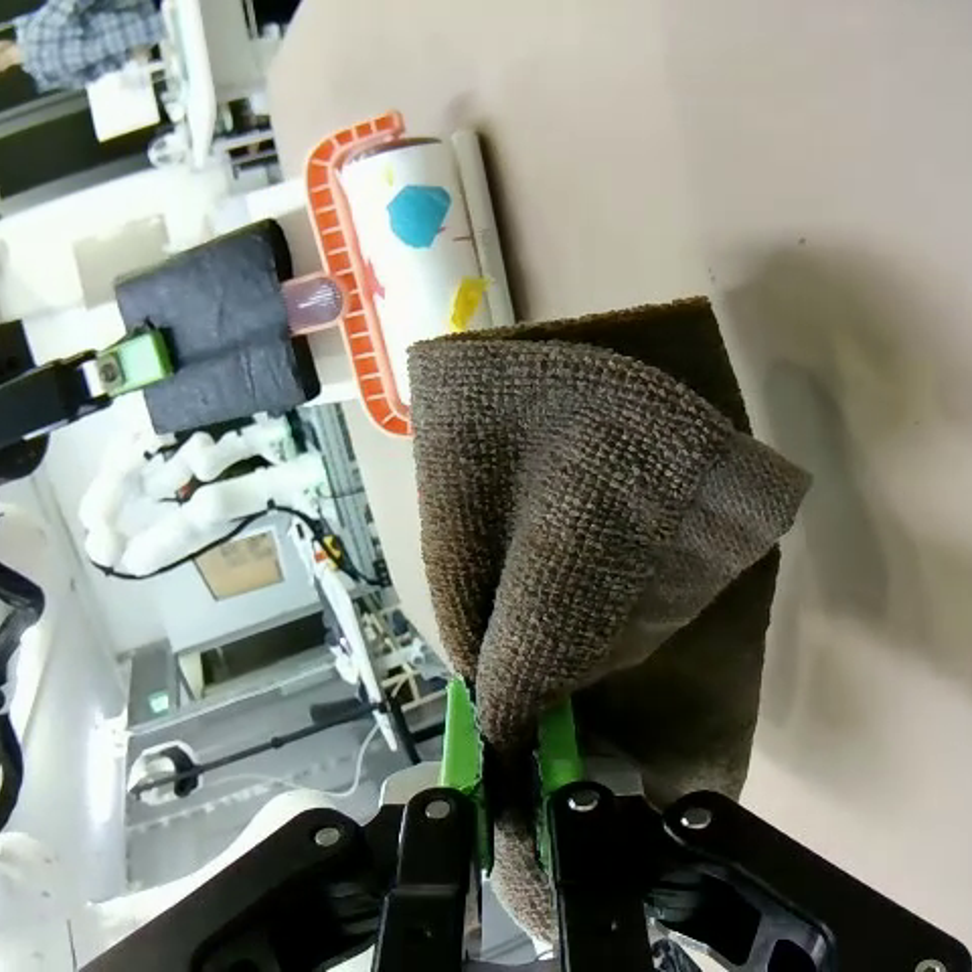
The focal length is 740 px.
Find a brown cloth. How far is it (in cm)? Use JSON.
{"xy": [600, 491], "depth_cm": 11.7}
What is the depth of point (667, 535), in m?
0.12
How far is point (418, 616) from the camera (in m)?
0.76
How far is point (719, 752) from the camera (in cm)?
15.1
